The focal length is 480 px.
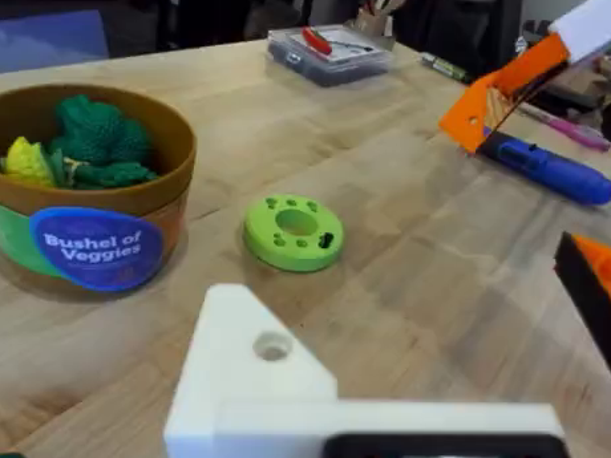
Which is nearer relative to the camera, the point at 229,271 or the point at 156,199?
the point at 156,199

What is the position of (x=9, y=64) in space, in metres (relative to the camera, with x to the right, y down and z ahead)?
(-0.826, -0.461, 1.408)

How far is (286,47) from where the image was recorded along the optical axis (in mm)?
759

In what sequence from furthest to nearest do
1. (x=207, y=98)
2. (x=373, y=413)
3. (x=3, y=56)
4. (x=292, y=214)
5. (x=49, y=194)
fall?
1. (x=3, y=56)
2. (x=207, y=98)
3. (x=292, y=214)
4. (x=49, y=194)
5. (x=373, y=413)

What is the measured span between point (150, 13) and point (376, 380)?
3.40m

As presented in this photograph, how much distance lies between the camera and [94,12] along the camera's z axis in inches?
61.13

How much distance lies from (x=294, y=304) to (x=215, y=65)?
462mm

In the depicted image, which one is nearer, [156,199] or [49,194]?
[49,194]

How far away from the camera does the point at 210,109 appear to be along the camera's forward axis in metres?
0.60

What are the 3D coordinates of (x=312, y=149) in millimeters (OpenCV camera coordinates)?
(9, -96, 582)

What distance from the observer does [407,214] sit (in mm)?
513

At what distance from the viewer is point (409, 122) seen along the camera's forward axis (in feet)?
2.33

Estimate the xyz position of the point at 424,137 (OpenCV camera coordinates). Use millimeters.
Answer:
(170, -131, 681)

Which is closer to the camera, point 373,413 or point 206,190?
point 373,413

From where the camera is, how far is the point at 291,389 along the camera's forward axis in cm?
9.5

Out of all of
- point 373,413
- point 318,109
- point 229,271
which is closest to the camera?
point 373,413

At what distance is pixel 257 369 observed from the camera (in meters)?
0.10

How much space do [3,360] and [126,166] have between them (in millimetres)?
134

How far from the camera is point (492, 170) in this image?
64.8cm

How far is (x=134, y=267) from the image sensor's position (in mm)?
332

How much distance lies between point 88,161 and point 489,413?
329mm

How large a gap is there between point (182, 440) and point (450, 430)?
47 mm

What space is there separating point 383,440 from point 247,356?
3.7 centimetres
